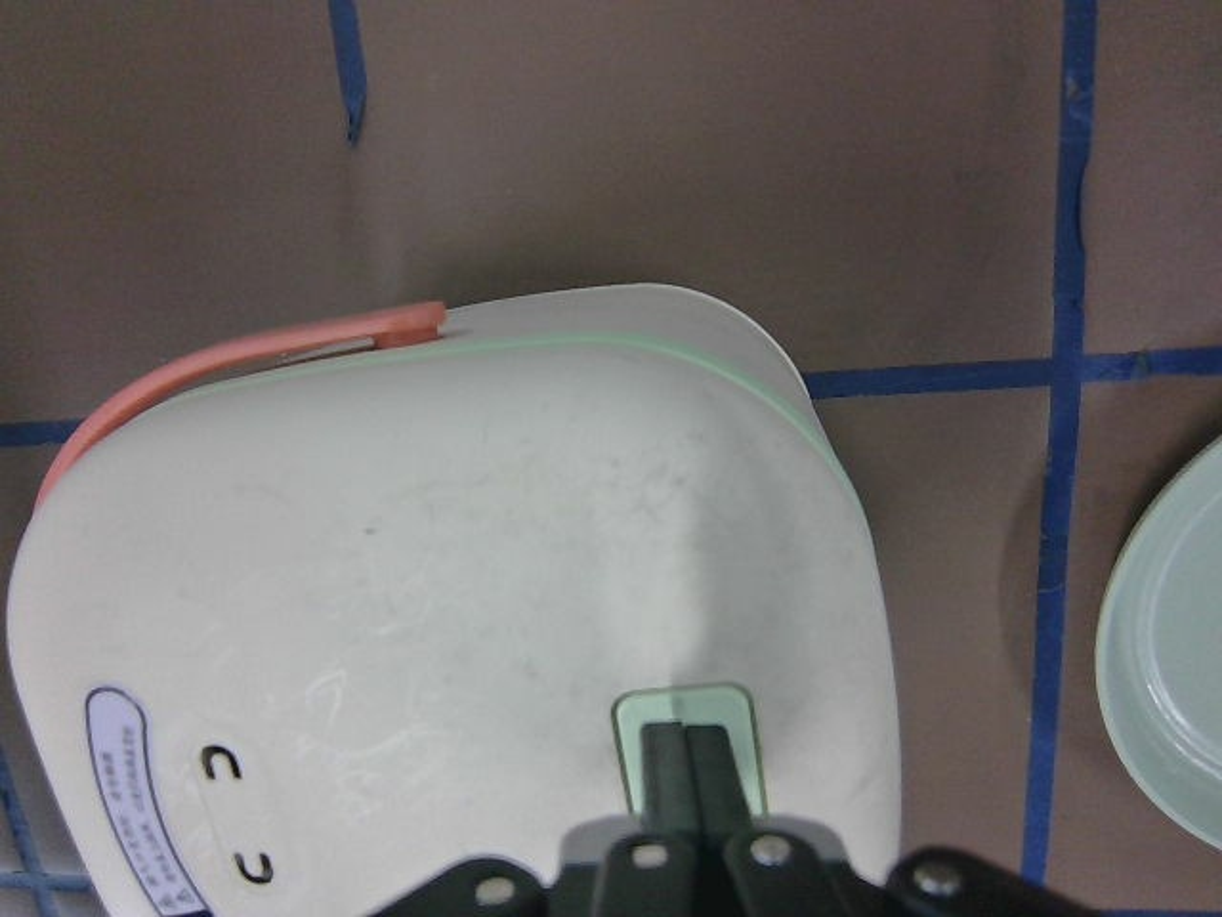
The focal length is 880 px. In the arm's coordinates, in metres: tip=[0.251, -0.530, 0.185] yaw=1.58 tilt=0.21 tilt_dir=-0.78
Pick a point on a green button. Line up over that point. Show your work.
Green button: pixel (684, 719)
Spot straight below the gripper: (721, 493)
Offset right in the image ≈ 0.000 m
Offset up in the image ≈ 0.012 m (measured parallel to the ground, though from here the point appears below the landing spot)
Image right, in the arm's axes = (cos(yaw), sin(yaw)) = (cos(1.58), sin(1.58)) = (-0.009, 1.000)
Image up, in the arm's axes = (-sin(yaw), cos(yaw)) = (-1.000, -0.009)
Move = offset right × image right + offset up × image up = 0.000 × (-0.009, 1.000) + 0.012 × (-1.000, -0.009) = (-0.012, 0.000) m
Goal = tip + move = (0.251, -0.530) + (-0.012, 0.000) = (0.239, -0.530) m
Length of the move = √((-0.012)² + 0.000²) = 0.012 m
Lined up to begin with (within 0.02 m)? 0.012 < 0.02, so yes
